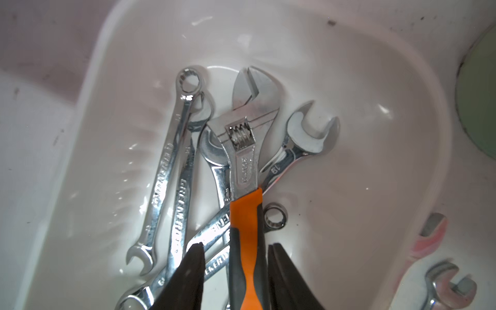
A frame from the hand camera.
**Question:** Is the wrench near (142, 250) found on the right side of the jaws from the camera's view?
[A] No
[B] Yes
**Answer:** A

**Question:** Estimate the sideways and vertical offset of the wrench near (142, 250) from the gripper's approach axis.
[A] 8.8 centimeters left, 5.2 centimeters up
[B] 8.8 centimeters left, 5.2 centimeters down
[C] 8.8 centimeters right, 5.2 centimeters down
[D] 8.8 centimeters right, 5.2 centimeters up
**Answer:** B

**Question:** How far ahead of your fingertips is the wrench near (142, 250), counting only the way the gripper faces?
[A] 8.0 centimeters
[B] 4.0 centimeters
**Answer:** B

